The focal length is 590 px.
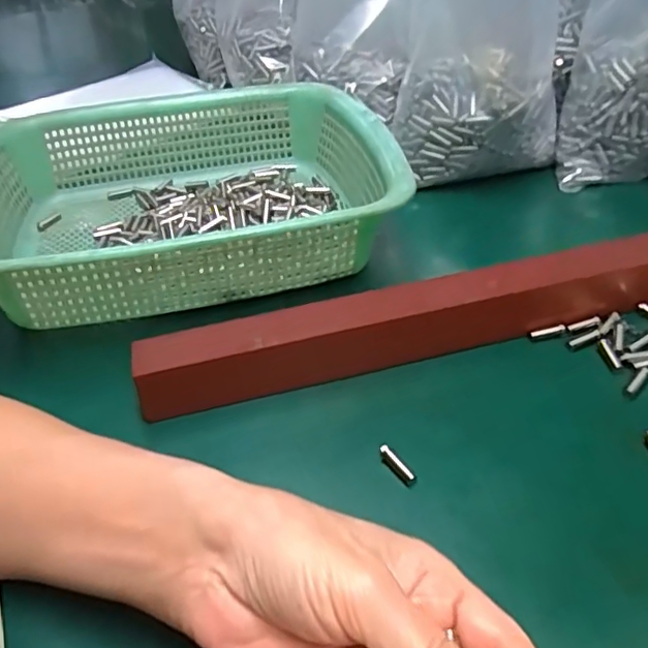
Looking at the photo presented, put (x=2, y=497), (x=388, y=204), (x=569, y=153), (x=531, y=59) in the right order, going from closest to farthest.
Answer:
(x=2, y=497), (x=388, y=204), (x=531, y=59), (x=569, y=153)

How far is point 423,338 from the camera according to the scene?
344 millimetres

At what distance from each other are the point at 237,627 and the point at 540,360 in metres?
0.22

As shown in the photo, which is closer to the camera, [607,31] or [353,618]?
[353,618]

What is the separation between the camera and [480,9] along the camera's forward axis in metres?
0.44

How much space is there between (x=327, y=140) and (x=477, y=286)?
0.718 feet

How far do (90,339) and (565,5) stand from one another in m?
0.48

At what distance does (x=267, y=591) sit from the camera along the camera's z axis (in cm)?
19.7

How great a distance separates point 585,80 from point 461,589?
0.41 metres

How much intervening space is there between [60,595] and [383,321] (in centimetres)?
19.5

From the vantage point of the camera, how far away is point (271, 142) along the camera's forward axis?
511 mm

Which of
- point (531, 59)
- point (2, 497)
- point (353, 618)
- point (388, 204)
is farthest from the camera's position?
point (531, 59)

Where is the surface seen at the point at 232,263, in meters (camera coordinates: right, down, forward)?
(-0.056, -0.038, 0.354)

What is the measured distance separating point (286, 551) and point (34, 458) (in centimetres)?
11.6

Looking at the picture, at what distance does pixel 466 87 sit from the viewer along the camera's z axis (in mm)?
446

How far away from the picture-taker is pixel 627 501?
0.949ft

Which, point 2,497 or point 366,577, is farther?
point 2,497

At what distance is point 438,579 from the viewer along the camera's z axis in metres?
0.22

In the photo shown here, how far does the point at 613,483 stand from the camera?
296 millimetres

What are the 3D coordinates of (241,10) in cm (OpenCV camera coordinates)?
(-9.3, -35.4, 62.0)

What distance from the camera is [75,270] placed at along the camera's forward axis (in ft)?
1.06

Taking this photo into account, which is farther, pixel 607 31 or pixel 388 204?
pixel 607 31

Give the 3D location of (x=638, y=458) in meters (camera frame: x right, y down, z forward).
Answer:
(0.147, 0.061, 0.302)
